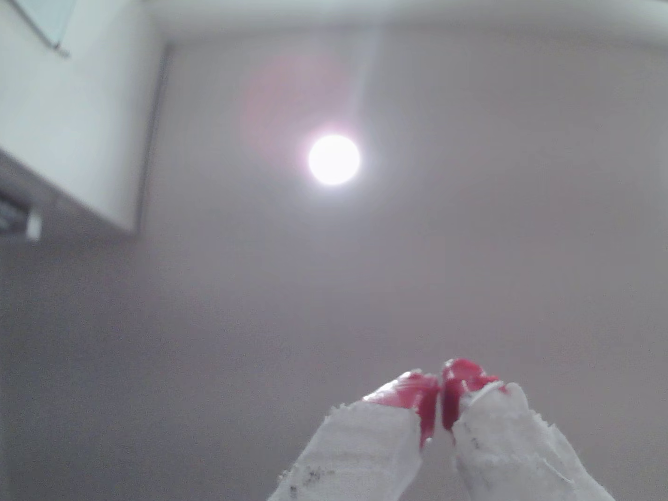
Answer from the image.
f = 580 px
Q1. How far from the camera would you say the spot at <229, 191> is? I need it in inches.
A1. 31.8in

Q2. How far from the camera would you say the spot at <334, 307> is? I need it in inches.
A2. 30.1in

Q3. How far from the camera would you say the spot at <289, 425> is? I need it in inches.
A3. 29.3in

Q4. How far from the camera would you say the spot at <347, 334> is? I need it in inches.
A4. 29.8in

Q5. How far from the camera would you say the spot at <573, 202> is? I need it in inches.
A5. 29.6in

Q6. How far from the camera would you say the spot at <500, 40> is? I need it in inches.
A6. 31.9in

